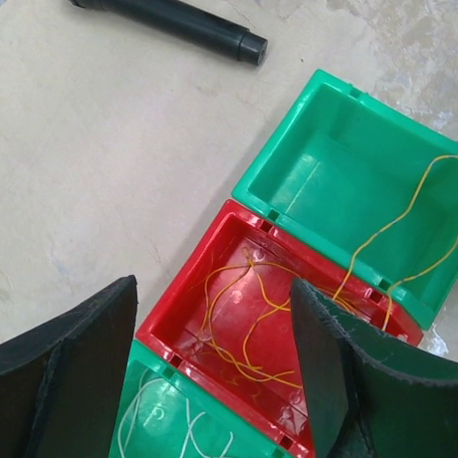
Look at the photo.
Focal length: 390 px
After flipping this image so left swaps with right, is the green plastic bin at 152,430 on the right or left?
right
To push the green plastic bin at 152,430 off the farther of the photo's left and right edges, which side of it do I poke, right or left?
left
